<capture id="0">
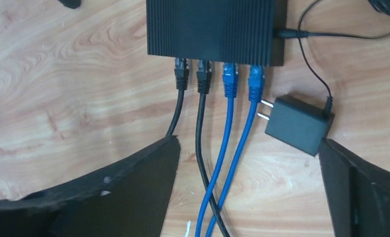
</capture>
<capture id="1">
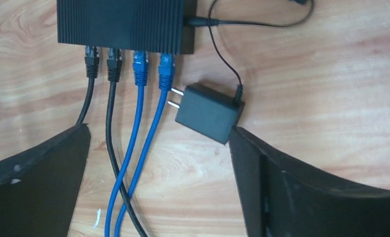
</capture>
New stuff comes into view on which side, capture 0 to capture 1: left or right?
Right.
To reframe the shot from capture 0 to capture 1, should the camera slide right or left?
Right.
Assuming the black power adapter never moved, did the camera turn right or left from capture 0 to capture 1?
Right.
